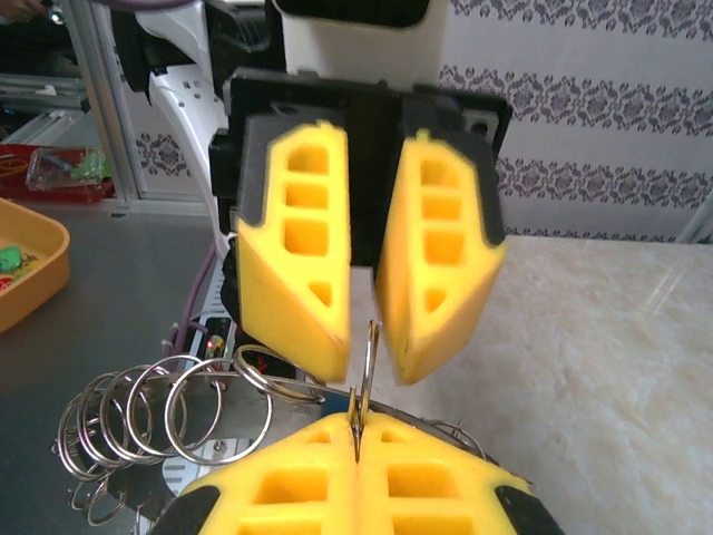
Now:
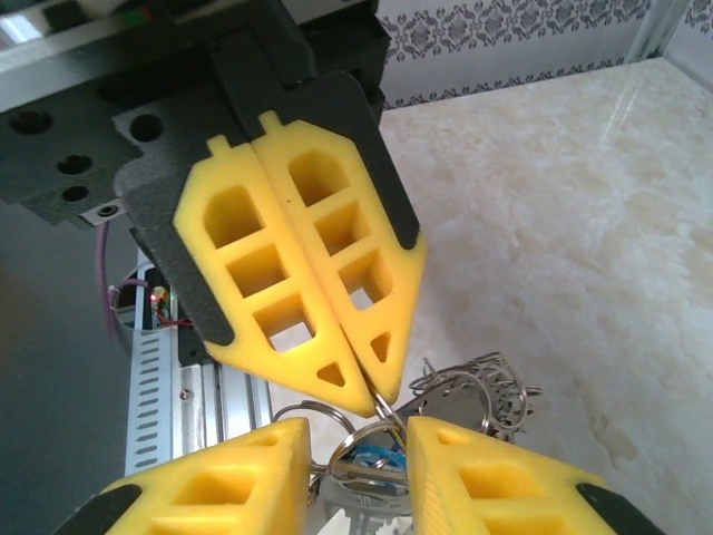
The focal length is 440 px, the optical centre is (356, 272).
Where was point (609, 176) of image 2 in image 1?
[659, 340]
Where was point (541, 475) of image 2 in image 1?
on the gripper
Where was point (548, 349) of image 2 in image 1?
[589, 496]
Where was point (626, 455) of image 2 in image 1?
out of view
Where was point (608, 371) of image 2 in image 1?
out of view
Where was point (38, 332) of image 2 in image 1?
[96, 349]
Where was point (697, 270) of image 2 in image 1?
out of view
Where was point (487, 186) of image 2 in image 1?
[540, 321]
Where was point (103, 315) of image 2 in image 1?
[159, 349]
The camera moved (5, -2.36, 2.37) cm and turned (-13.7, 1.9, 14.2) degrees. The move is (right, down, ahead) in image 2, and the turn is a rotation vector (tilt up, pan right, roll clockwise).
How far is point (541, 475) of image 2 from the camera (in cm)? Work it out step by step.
Same point in image 1: it moves with the camera, so can't triangulate
Estimated depth ~ 6.6 cm
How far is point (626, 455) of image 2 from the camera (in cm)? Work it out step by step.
Same point in image 1: out of view, so can't triangulate
Estimated depth ~ 35.8 cm
